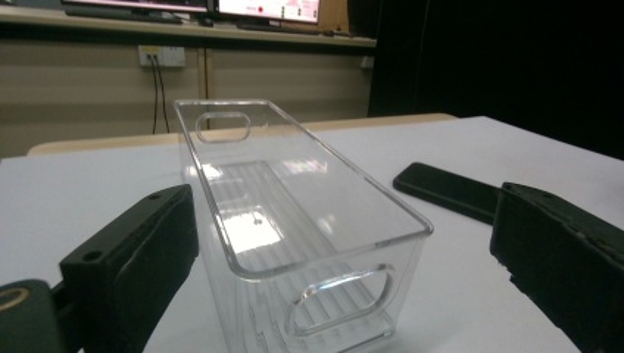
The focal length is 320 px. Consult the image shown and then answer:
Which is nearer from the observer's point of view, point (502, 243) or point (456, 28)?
point (502, 243)

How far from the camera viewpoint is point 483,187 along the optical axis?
356mm

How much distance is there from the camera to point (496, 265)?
0.828ft

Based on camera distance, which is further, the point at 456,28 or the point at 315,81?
the point at 315,81

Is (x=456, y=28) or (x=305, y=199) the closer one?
(x=305, y=199)

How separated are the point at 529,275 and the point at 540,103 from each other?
1246 mm

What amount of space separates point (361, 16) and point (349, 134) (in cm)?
191.1

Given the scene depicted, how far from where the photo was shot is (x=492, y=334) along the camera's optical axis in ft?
0.633

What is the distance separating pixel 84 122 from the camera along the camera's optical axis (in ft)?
4.184

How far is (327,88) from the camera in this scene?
6.114 feet

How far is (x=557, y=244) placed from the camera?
0.071 m

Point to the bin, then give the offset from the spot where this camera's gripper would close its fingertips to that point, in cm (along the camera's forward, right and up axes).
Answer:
(295, 221), offset (16.7, -2.5, -3.2)

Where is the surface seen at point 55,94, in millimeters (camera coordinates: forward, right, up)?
(1188, -966, 307)

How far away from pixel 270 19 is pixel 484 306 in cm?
187.5

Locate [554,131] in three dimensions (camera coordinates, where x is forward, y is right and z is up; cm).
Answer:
(103.0, 78.5, 14.6)

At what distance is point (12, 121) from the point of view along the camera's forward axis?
1.156 m

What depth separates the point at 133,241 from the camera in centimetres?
6.4

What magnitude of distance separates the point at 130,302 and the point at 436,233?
270 millimetres
